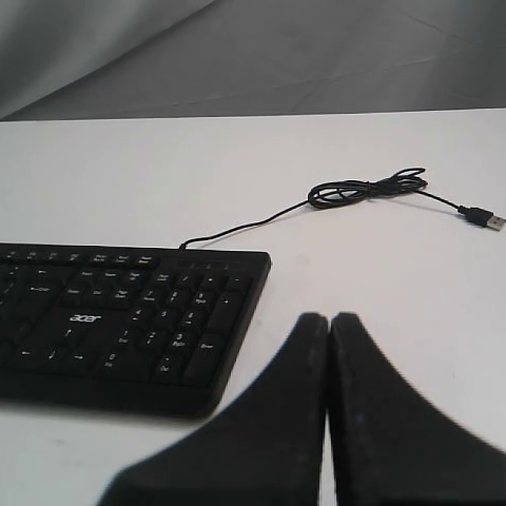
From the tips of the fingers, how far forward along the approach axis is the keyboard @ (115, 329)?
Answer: 0.200 meters
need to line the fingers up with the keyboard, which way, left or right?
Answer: left
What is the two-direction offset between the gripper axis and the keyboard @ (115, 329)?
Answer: left: 0.135 meters; down: 0.107 meters
